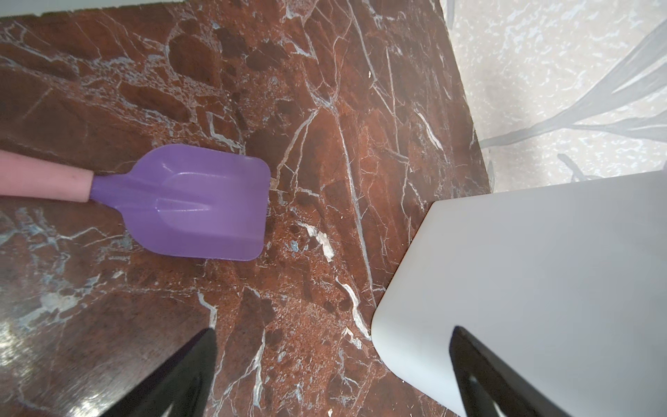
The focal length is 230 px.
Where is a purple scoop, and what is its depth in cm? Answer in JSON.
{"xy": [195, 202], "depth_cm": 16.6}
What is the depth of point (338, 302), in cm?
25.0
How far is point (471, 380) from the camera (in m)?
0.080
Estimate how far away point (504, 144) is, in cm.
52.7
